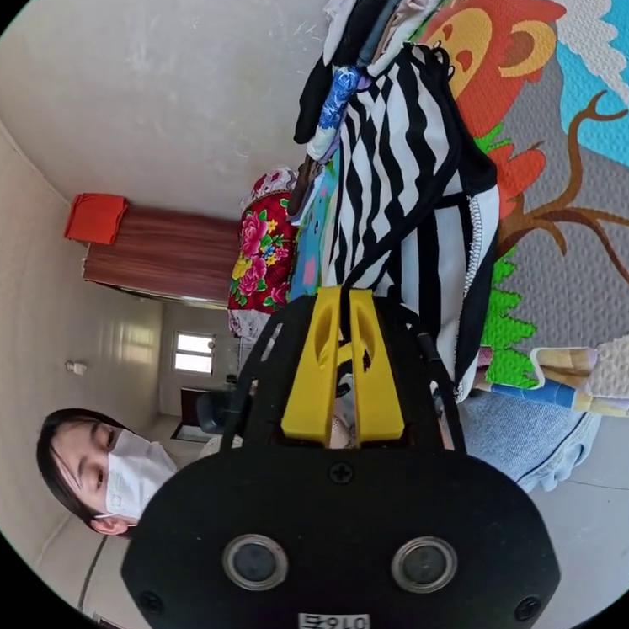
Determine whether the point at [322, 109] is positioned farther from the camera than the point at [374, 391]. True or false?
True.

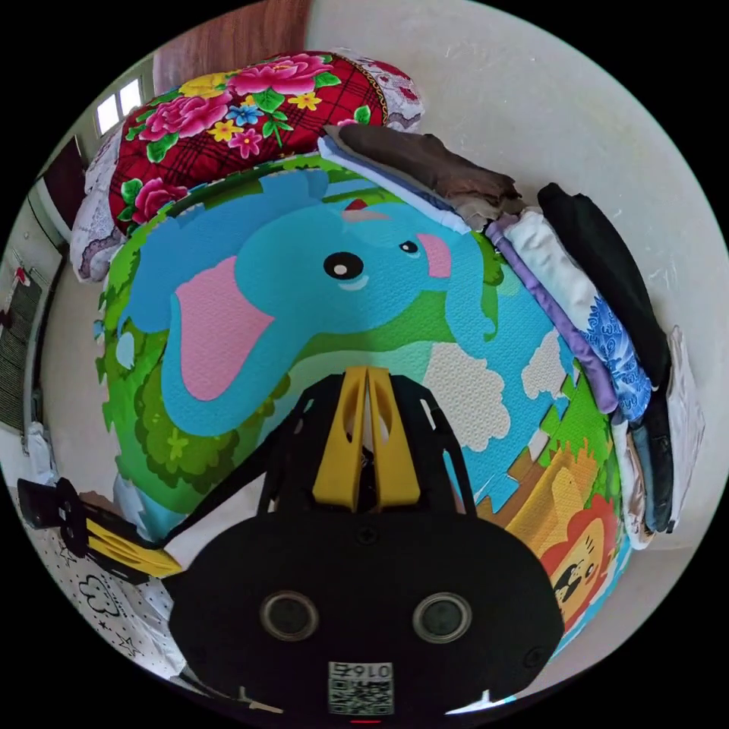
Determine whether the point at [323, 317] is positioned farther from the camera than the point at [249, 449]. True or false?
True.

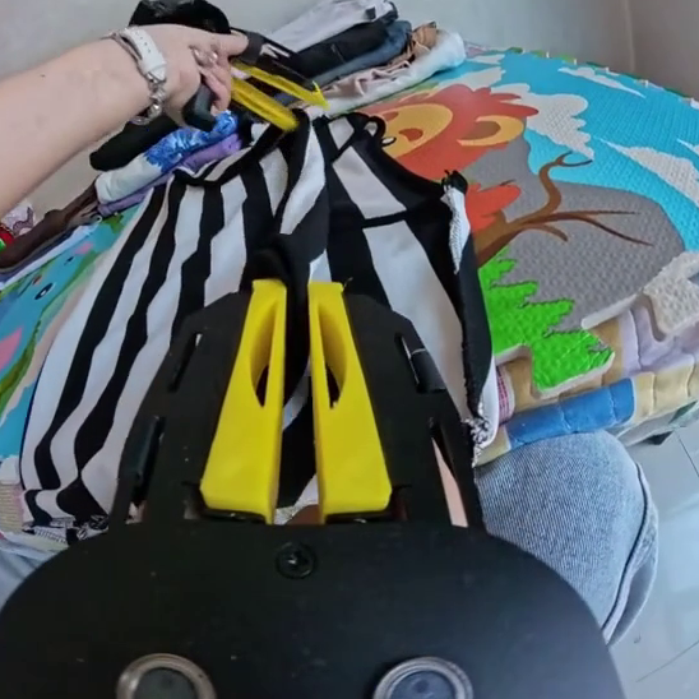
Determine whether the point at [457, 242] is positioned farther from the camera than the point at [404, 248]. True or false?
False.

